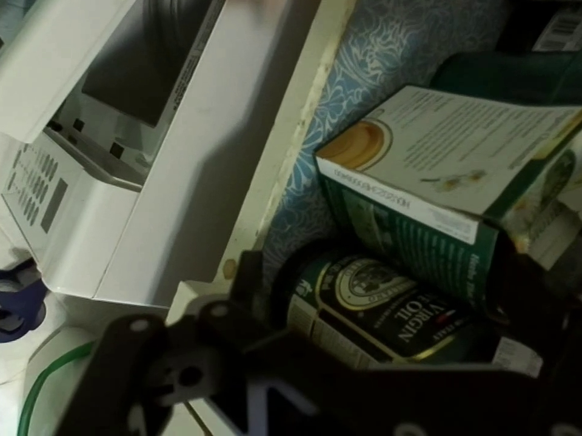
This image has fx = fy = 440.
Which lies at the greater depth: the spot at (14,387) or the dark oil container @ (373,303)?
spot at (14,387)
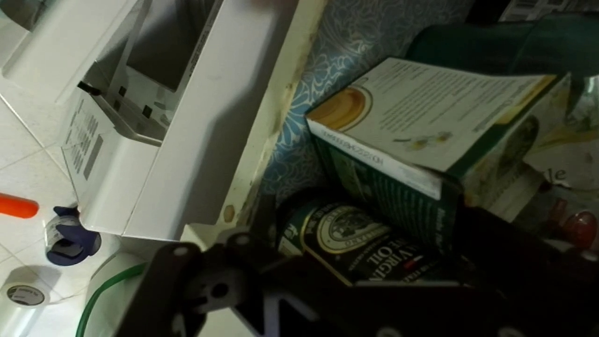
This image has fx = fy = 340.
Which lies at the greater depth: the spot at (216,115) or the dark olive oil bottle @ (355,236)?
spot at (216,115)
